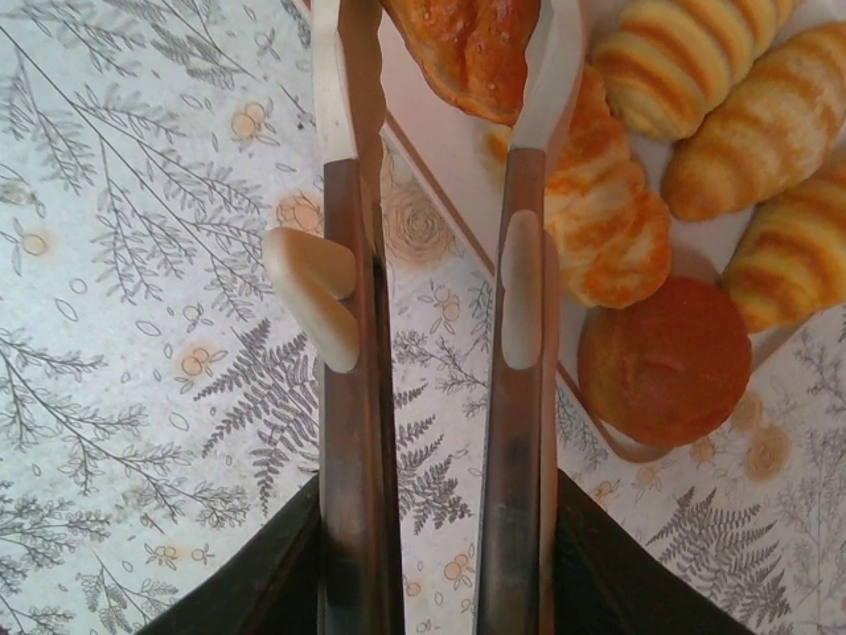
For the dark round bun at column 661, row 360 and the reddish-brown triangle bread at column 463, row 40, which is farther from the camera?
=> The dark round bun.
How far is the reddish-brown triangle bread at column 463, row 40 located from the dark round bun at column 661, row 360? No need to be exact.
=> 7 in.
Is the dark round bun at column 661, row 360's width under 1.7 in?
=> No.
